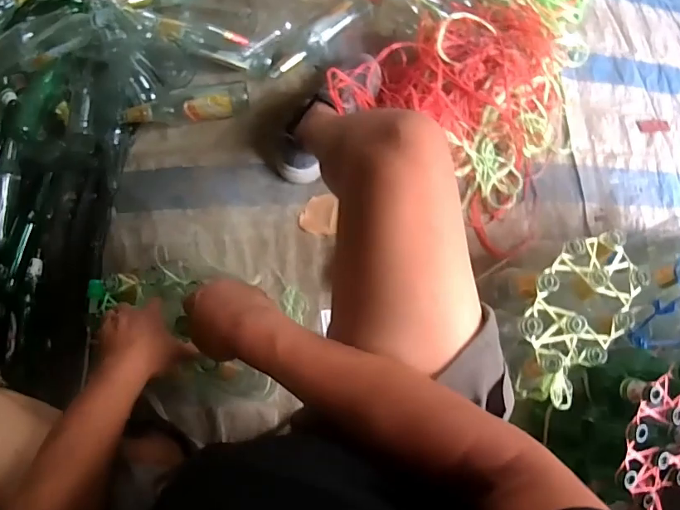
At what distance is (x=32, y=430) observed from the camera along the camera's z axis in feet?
1.410

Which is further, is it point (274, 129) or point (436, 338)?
point (274, 129)

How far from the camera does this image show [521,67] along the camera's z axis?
0.862m

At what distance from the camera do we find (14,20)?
2.829 ft

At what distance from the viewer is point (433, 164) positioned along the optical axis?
44.0 centimetres

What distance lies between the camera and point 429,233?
437 millimetres

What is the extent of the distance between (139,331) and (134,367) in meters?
0.064

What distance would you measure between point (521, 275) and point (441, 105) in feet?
1.158

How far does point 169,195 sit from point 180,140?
0.113 m

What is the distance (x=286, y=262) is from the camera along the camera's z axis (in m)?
0.926

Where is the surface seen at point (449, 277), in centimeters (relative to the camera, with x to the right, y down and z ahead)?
(9.6, 2.0, 44.5)

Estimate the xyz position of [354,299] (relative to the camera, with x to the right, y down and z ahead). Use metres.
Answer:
(0.013, 0.041, 0.473)

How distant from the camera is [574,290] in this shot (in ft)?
2.234

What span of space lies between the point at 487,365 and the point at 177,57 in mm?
838

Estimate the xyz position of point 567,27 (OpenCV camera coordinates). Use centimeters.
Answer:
(49.9, -53.1, 100.2)

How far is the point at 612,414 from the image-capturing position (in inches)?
27.05

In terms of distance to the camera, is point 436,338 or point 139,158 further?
point 139,158

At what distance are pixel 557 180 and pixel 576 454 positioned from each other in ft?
1.690

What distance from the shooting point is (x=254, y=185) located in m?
0.942

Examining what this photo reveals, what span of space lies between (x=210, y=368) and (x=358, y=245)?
11.17 inches

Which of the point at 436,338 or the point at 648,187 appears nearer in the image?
the point at 436,338
